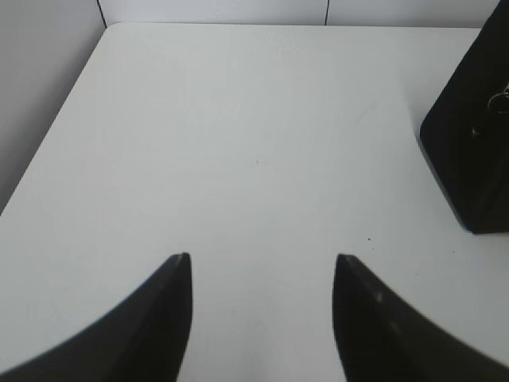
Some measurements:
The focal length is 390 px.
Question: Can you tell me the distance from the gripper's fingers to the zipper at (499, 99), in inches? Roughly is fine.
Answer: 14 in, roughly.

